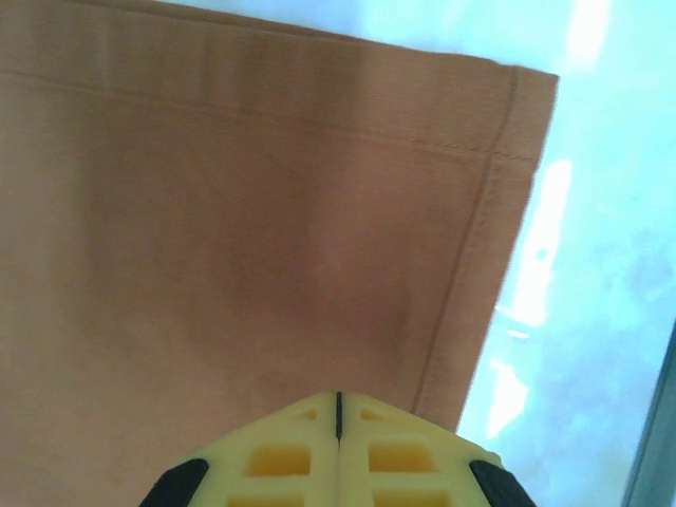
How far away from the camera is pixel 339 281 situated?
112 millimetres

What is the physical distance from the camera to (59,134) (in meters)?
0.12

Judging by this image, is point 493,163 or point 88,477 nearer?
point 493,163

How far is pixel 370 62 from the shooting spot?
0.331ft

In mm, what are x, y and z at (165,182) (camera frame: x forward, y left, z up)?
(116, 48, 21)

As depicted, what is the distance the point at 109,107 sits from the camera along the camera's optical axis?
0.11 metres

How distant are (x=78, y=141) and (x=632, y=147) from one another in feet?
0.47

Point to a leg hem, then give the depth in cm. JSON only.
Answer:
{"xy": [481, 212], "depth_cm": 10.2}

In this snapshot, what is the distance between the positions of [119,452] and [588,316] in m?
0.15

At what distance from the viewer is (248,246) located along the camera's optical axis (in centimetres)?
11.5

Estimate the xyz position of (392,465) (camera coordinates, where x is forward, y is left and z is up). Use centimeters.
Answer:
(7.2, -0.9, -3.6)

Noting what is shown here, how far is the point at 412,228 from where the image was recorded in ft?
0.34

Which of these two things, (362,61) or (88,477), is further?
(88,477)

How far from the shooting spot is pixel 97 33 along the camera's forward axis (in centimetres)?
10.9

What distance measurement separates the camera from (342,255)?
0.11 meters

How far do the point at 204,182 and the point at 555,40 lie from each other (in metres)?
0.09

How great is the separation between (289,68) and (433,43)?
35 mm
